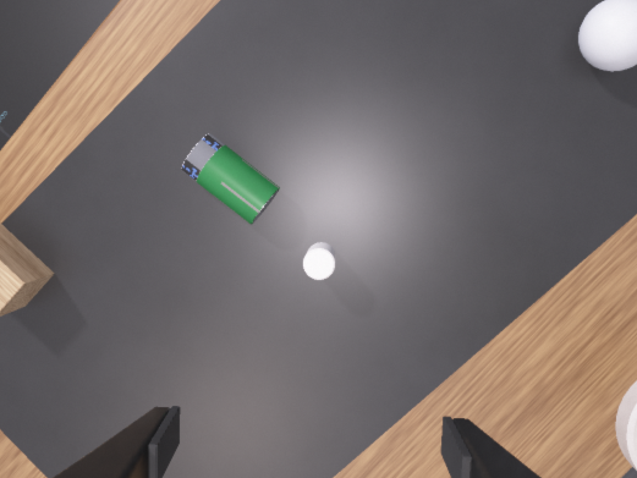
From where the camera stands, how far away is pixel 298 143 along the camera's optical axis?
42.9 cm

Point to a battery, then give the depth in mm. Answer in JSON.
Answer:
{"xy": [230, 177], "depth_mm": 401}

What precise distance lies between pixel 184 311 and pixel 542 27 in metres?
0.323

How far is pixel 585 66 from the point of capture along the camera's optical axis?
41.5cm

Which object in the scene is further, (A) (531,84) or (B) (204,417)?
(B) (204,417)

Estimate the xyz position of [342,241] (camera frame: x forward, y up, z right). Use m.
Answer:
(0.435, -0.002, 0.018)

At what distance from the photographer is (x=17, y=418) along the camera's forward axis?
1.510 feet

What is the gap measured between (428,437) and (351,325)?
0.101m

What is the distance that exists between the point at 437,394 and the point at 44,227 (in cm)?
31.5

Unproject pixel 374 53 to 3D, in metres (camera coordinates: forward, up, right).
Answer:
(0.420, 0.130, 0.039)

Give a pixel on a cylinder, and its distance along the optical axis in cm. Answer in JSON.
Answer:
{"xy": [319, 261], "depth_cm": 39.8}

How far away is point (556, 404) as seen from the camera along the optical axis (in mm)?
441

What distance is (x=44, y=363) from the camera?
0.455 metres

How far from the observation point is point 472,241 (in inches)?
16.95

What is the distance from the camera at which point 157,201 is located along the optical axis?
1.436 ft

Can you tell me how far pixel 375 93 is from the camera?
42.3cm

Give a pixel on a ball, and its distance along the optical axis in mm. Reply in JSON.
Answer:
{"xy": [618, 33], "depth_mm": 370}
